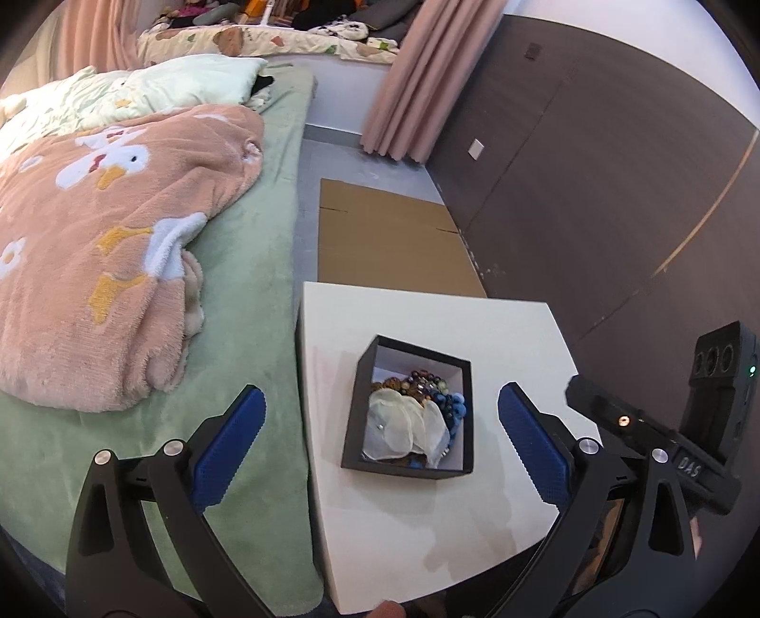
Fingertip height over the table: 0.158 m
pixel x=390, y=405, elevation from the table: 0.041 m
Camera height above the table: 0.277 m
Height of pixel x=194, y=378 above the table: 0.000 m
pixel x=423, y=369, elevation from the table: 0.034 m
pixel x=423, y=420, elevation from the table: 0.045 m
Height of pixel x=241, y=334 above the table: 0.000 m
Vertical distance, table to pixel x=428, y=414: 0.046 m
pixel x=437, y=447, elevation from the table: 0.044 m
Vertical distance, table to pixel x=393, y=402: 0.042 m
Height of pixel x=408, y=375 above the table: 0.028 m
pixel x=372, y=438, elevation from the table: 0.032 m
